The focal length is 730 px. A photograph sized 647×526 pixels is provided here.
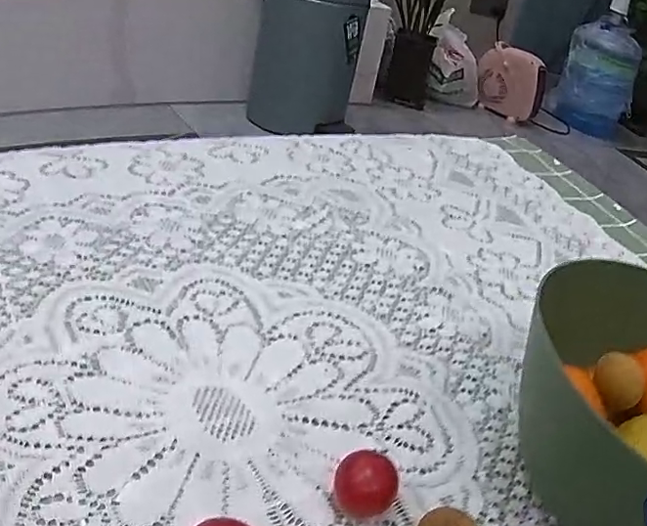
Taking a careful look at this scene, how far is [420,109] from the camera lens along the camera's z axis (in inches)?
87.10

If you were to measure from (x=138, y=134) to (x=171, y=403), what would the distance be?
140.7 cm

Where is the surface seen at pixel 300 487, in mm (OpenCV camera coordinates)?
(-9, 98, 311)

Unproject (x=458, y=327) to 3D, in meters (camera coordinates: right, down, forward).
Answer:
(0.084, 0.038, 0.449)

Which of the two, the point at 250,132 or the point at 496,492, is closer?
the point at 496,492

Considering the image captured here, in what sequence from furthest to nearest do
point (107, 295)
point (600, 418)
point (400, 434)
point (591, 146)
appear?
point (591, 146)
point (107, 295)
point (400, 434)
point (600, 418)

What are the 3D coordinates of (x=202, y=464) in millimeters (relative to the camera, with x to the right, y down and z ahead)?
(-53, 88, 309)

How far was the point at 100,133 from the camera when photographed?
1.617 m

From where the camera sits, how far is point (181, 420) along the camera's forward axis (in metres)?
0.327

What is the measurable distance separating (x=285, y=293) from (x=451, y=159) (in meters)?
0.326

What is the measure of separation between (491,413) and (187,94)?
5.223 ft

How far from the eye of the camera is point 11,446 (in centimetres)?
29.2

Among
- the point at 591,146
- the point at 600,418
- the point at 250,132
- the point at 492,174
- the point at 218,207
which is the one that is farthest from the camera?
the point at 591,146

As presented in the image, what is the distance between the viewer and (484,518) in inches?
12.63

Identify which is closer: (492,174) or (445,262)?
(445,262)

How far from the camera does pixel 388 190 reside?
1.997 feet

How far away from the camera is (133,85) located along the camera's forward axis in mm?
1745

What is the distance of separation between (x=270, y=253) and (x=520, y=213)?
0.263 meters

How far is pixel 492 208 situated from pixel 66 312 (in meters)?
0.387

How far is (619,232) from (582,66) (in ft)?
6.640

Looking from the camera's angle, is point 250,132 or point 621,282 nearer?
point 621,282

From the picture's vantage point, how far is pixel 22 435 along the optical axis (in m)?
0.299

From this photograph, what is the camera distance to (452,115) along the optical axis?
7.396 ft
